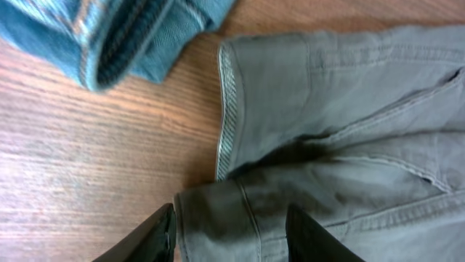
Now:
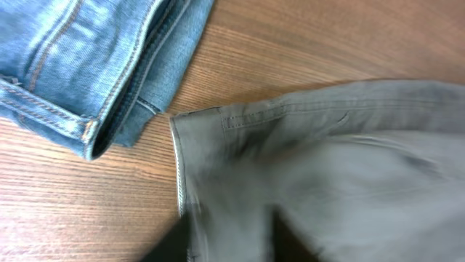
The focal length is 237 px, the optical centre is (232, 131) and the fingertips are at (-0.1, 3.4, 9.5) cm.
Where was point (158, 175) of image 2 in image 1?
[195, 129]
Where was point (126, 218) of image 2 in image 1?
[147, 185]
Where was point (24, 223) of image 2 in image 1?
[3, 182]
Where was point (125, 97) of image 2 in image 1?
out of view
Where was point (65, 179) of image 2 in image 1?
[60, 124]
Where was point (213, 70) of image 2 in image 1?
out of view
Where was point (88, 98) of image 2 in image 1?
out of view
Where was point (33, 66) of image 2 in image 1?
out of view
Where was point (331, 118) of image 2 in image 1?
[443, 73]
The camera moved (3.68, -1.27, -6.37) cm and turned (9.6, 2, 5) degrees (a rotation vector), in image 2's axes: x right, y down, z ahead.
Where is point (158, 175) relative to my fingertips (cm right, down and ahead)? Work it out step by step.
In image 1: (195, 129)
Lens distortion: small
Without the rotation = (195, 129) rotated by (-9.6, -2, -5) degrees = (188, 173)
Shift in x = 188 - 158 = 30 px
Pixels from centre = 188 - 232 = -44 px
Depth = (focal length * move right - pixels from centre * move ahead) / shift = (237 * 3.68 - (-44) * (-6.37)) / 30 = (872.16 - 280.28) / 30 = 591.88 / 30 = 19.7 cm
Right of the camera = (x - centre x) * depth / focal length = (158 - 232) * 19.7 / 237 = -6.2 cm
Down from the camera = (y - centre y) * depth / focal length = (175 - 131) * 19.7 / 237 = 3.7 cm
Offset = (right, down, depth) - fingertips = (-6.2, 3.7, 19.7) - (-0.1, 3.4, 9.5) = (-6.1, 0.3, 10.2) cm
Between the fingers? no
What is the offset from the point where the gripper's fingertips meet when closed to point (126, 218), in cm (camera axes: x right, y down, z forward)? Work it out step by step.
In image 1: (147, 185)
Lens distortion: small
Without the rotation = (147, 185) rotated by (-9.6, -2, -5) degrees = (139, 238)
Shift in y = 238 - 218 = 20 px
Pixels from centre = 238 - 131 = 107 px
Depth = (focal length * move down - pixels from centre * move ahead) / shift = (237 * (-1.27) - 107 * (-6.37)) / 20 = (-300.99 - (-681.59)) / 20 = 380.6 / 20 = 19.0 cm
Right of the camera ~ -8.7 cm
Down from the camera ~ 7.1 cm
Offset = (right, down, depth) - fingertips = (-8.7, 7.1, 19.0) - (-0.1, 3.4, 9.5) = (-8.6, 3.7, 9.5) cm
Between the fingers? no
